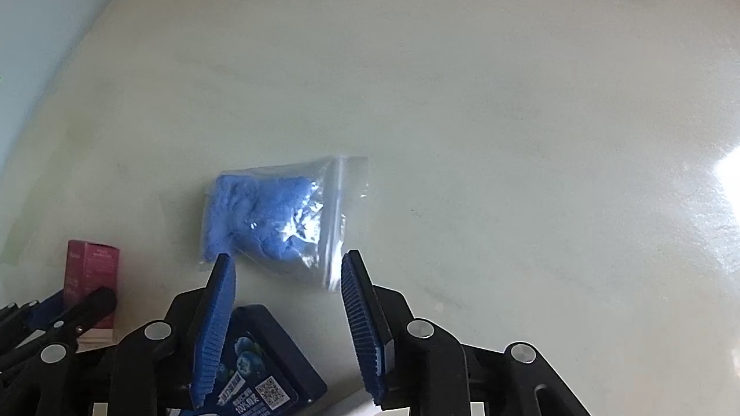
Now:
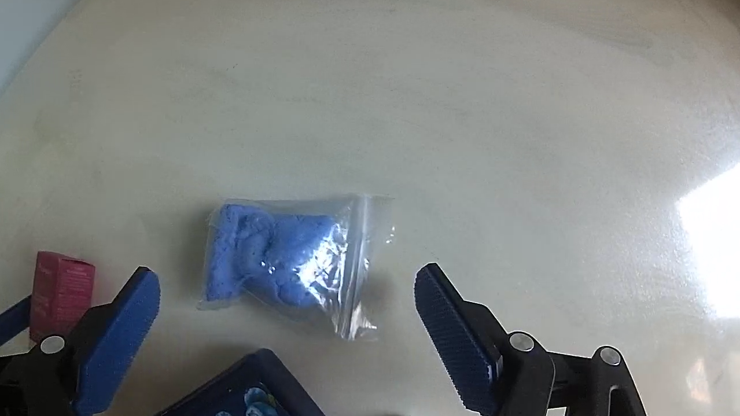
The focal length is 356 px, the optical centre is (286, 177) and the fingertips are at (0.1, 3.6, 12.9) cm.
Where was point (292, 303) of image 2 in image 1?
[274, 256]
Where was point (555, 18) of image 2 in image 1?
out of view
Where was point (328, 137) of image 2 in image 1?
[310, 108]
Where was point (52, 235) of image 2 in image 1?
[84, 226]
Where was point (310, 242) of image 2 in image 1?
[288, 201]
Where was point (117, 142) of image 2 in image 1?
[137, 136]
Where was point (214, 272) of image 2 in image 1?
[209, 234]
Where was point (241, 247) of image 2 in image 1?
[232, 211]
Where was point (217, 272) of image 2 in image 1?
[212, 234]
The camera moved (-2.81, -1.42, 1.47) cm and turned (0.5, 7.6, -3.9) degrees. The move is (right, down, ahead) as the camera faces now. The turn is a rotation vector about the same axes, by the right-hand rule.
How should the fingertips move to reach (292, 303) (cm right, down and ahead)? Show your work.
Same point in image 1: (274, 256)
Lens distortion: small
Corrected for the turn = (274, 256) rotated by (-0.5, -7.6, 3.9) degrees = (221, 258)
Shift in x = 221 - 292 = -71 px
Pixels from centre = 221 - 286 = -65 px
Depth = (focal length * move right - pixels from centre * move ahead) / shift = (356 * (-2.81) - (-65) * 1.47) / (-71) = (-1000.36 - (-95.55)) / (-71) = -904.81 / (-71) = 12.7 cm
Right of the camera: about 0.2 cm
Down from the camera: about 4.7 cm
From the fingertips = (right, down, depth) - fingertips = (0.2, 4.7, 12.7) - (0.1, 3.6, 12.9) = (0.1, 1.1, -0.2) cm
Would the fingertips close on that exact spot? yes
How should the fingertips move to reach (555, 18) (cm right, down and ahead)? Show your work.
Same point in image 1: out of view, so can't triangulate
Depth by eye: about 12.8 cm
Right of the camera: about 13.7 cm
Down from the camera: about -8.1 cm
From the fingertips = (right, down, depth) - fingertips = (13.7, -8.1, 12.8) - (0.1, 3.6, 12.9) = (13.6, -11.7, -0.1) cm
Would the fingertips close on that exact spot? no
